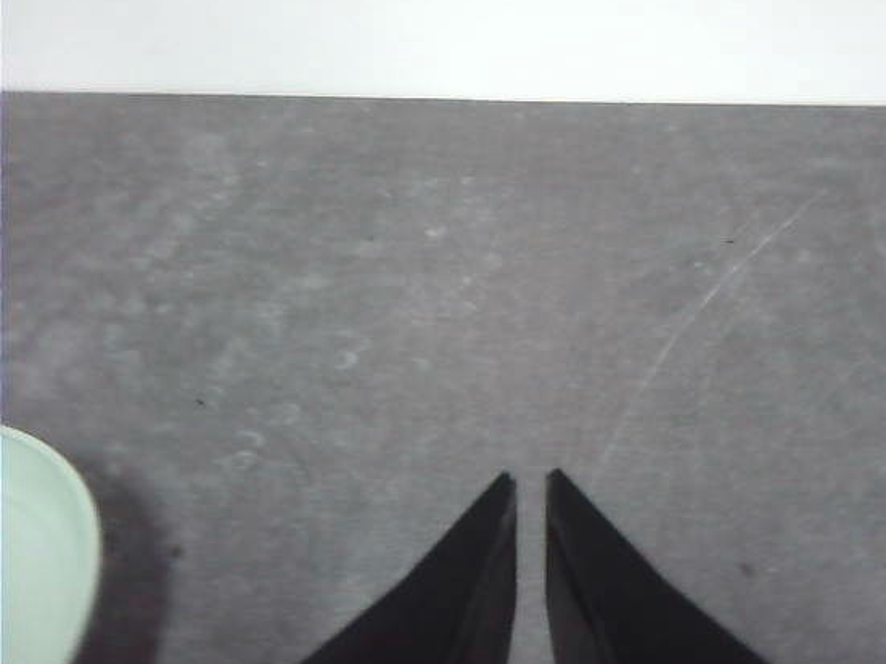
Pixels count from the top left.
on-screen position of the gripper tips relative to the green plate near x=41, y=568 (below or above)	above
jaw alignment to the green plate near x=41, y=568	left 16.3 cm; down 9.2 cm
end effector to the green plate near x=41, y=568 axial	9.2 cm
